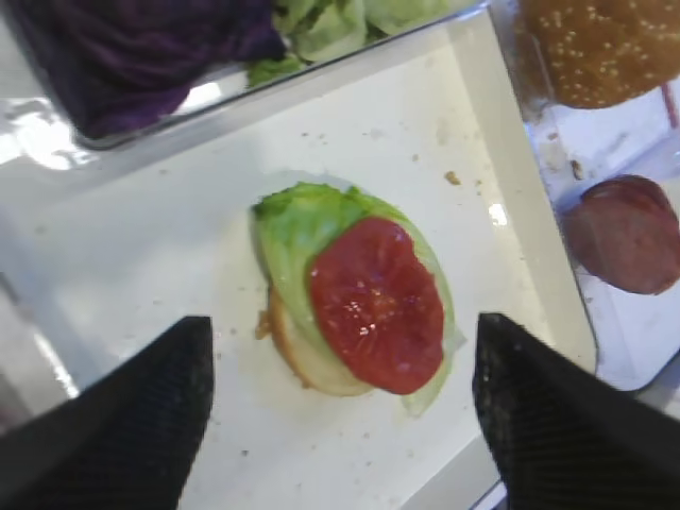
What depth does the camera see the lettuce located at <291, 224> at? 219 mm
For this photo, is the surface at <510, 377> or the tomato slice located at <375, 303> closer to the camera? the surface at <510, 377>
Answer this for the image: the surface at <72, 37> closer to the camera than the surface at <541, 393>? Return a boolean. false
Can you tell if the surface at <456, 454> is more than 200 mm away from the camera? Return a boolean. true
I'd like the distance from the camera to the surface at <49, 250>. 194 mm
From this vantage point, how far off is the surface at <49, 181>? 194 mm
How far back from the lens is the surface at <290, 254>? 218 mm
